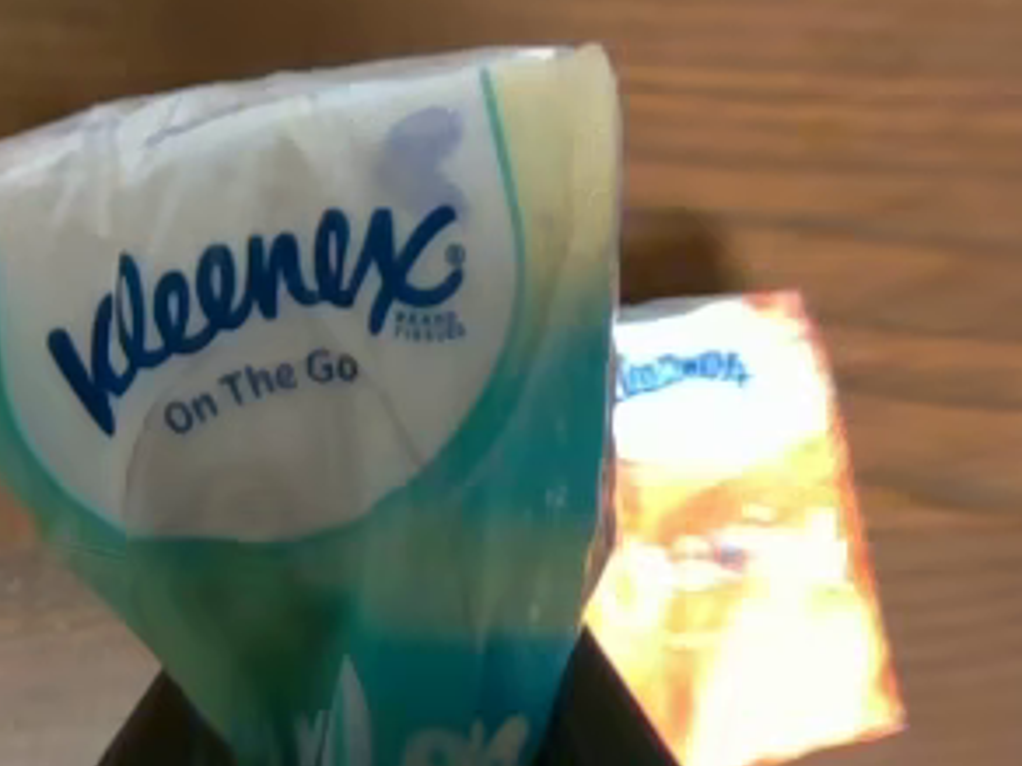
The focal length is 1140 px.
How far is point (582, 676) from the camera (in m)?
0.073
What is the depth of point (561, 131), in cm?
7.5
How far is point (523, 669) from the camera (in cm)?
7.0
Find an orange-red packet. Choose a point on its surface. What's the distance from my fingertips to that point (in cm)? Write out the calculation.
Where the fingertips would meet: pixel (348, 680), depth ≈ 9.5 cm
Orange-red packet: pixel (736, 603), depth ≈ 17.8 cm
Forward = object depth − fingertip depth = 17.8 − 9.5 = 8.3 cm
Right of the fingertips ≈ 6.0 cm
Down from the fingertips ≈ 1.7 cm
Straight-line distance = √(forward² + right² + down²) = √(8.3² + 6.0² + 1.7²) = 10.4 cm
